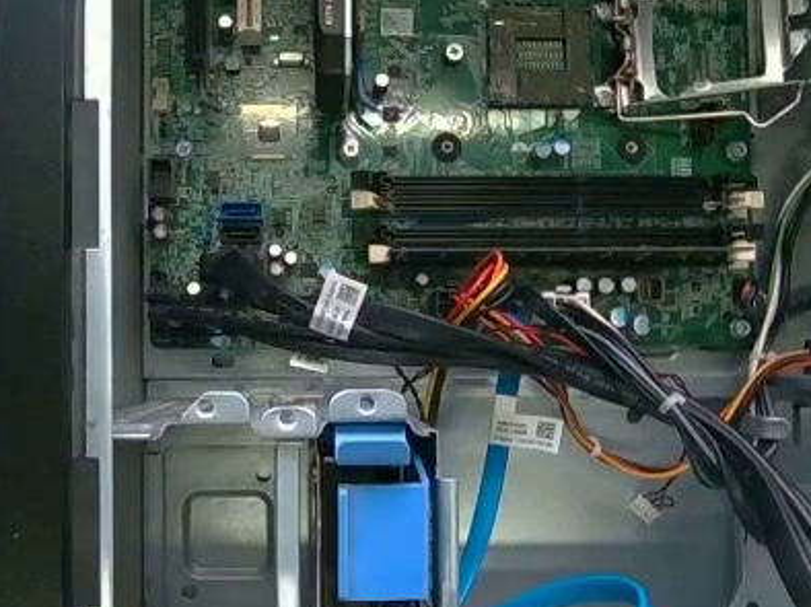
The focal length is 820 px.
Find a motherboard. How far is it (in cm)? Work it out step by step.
Location: (390, 46)
Opposite edges: (149, 89), (709, 89)
Size in pixels = 709 - 149 = 560 px
Real size ≈ 21.8 cm
Distance from the camera = focal length · real size / size in pixels = 820 · 21.8 / 560 = 31.9 cm
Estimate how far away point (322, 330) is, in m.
0.26
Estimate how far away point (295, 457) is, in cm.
18.7
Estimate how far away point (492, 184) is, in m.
0.32
